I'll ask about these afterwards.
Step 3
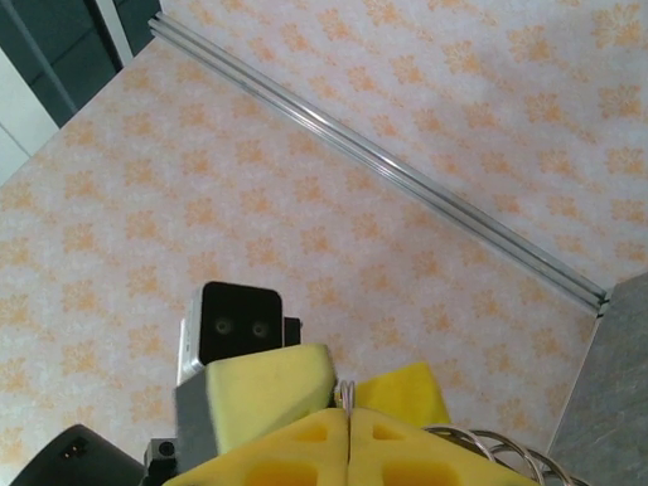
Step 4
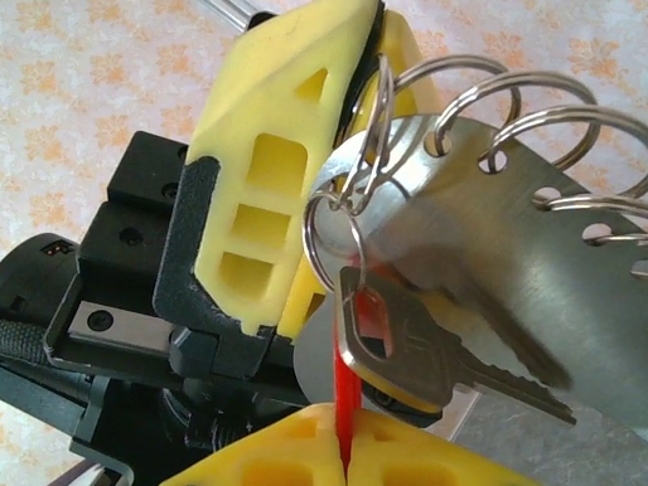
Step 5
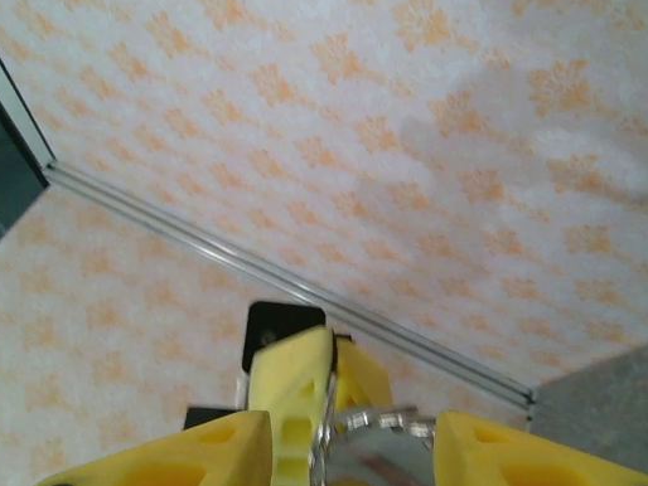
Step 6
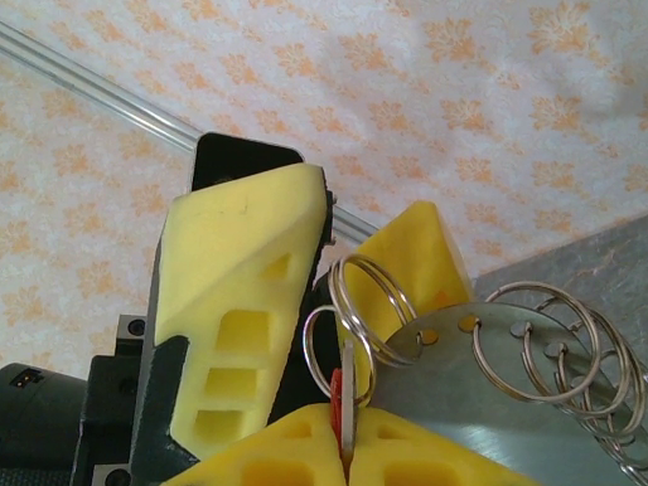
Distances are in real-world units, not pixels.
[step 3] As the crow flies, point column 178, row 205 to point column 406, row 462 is 812 mm.
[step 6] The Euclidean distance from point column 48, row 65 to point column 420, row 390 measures 839 mm.
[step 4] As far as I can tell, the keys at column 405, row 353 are 80 mm from the camera.
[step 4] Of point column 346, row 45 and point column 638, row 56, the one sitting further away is point column 638, row 56.
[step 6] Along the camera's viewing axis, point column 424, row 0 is 418 mm out.
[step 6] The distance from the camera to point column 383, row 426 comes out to 81 mm.
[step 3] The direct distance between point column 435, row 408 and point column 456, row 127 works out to 637 mm.
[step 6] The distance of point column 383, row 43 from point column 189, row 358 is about 452 mm.
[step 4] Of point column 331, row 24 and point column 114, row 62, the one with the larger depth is point column 114, row 62.
